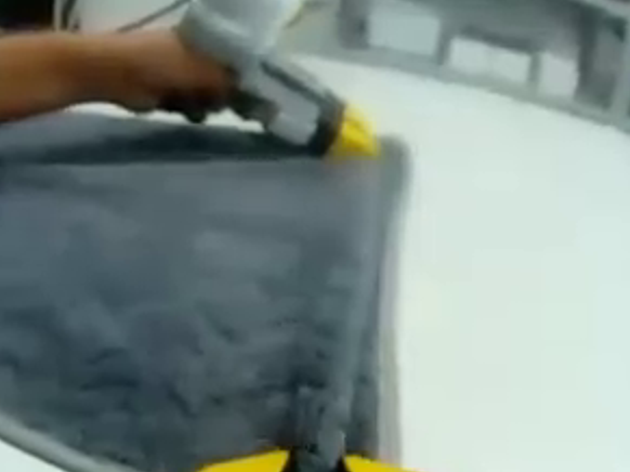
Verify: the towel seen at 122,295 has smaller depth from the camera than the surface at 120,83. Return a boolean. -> true
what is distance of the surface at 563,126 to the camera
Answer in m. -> About 0.801 m from the camera.
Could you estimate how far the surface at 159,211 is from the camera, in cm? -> About 23.2 cm.
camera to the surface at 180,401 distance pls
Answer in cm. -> The surface at 180,401 sits about 12.9 cm away.
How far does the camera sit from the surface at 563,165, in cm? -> Looks like 49.7 cm.
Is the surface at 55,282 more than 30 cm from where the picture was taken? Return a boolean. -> false
